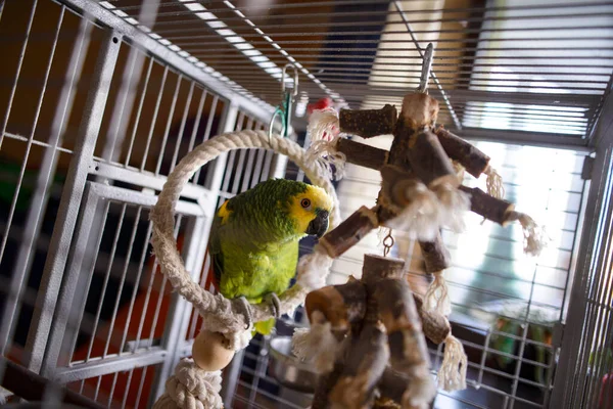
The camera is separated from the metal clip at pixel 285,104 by 63.7 cm.
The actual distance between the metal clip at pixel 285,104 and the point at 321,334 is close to 36.6 cm.
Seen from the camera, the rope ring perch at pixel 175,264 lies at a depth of 51.8 cm.
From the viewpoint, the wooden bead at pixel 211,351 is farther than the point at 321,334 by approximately 19.4 cm.
